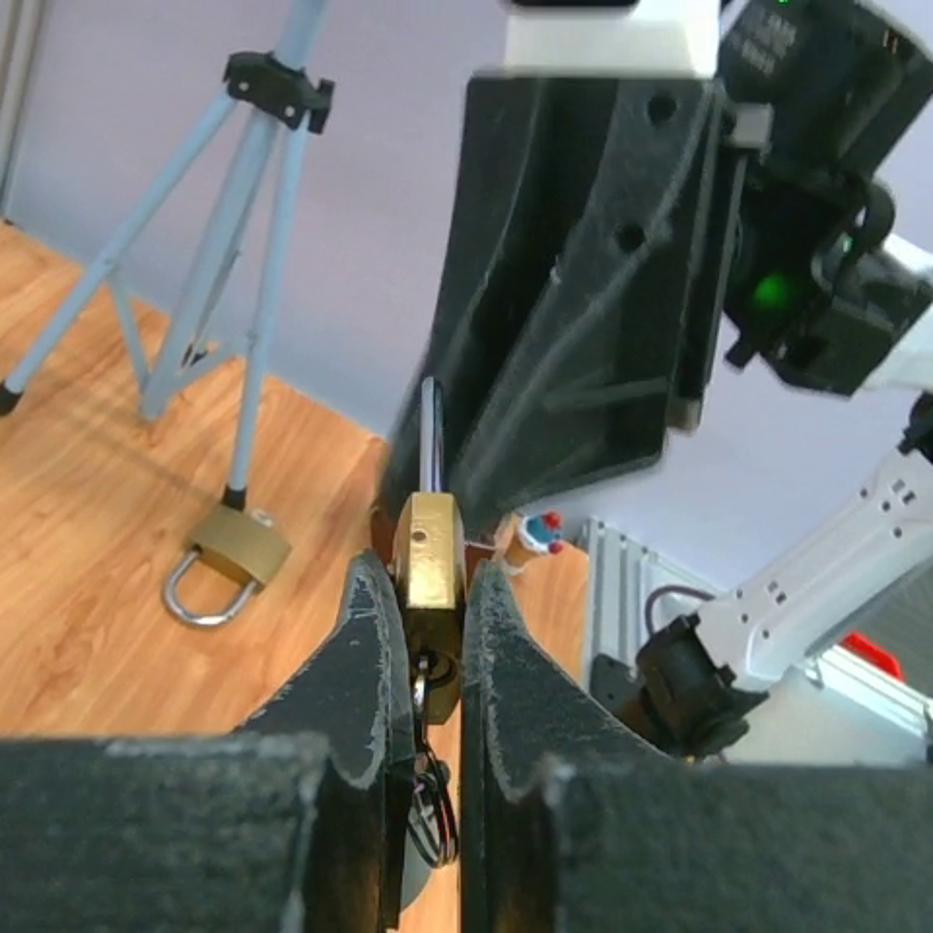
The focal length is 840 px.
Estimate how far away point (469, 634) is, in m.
0.107
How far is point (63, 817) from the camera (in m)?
0.032
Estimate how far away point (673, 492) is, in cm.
92.6
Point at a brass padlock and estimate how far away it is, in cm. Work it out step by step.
Location: (236, 543)
Edges: (189, 537), (252, 594)
Span in pixels = sqrt((252 - 189)^2 + (594 - 537)^2) = 85 px
True span: about 6.5 cm
Distance from the camera = focal length * true span / span in pixels = 840 * 6.5 / 85 = 64.2 cm
